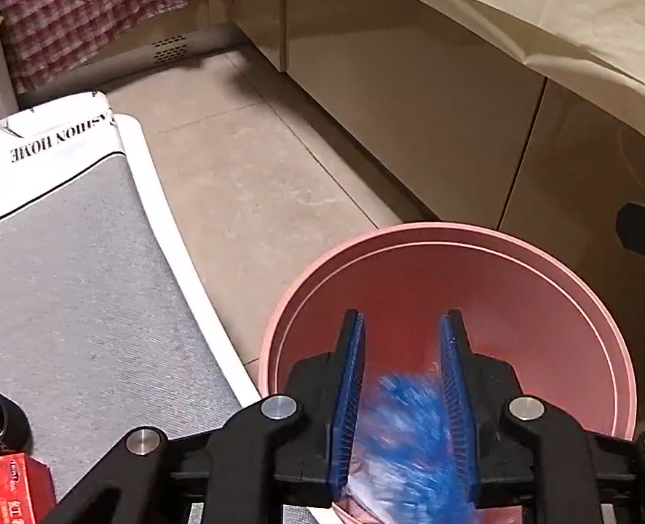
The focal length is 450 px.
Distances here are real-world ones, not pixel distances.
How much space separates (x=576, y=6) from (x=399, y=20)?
0.303 m

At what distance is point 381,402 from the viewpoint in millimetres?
309

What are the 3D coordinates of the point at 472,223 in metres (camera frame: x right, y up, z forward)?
(0.185, 0.047, 0.534)

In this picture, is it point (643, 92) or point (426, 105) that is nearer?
point (643, 92)

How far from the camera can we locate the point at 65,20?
83.4 centimetres

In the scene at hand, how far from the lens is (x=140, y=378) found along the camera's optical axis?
0.718 ft

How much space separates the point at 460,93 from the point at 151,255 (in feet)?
1.193

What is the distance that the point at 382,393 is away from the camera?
31.6 centimetres

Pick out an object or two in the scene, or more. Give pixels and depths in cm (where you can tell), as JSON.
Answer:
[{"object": "blurred blue-and-white wrapper", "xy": [411, 458], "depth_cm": 27.2}, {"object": "pink bin", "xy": [557, 290], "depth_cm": 31.5}, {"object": "grey ironing board", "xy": [2, 290]}]

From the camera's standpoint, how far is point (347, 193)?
790 mm

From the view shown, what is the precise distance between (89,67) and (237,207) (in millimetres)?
655

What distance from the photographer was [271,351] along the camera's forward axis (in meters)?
0.278

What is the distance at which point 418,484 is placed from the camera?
0.259 metres

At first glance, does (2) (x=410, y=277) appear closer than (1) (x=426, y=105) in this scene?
Yes

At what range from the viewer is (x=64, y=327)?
24.1 centimetres

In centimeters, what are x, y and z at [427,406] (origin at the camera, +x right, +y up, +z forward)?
(7.0, -10.3, 29.9)

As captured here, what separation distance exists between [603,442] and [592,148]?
342 mm

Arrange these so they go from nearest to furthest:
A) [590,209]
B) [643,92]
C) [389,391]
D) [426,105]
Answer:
[643,92] < [389,391] < [590,209] < [426,105]
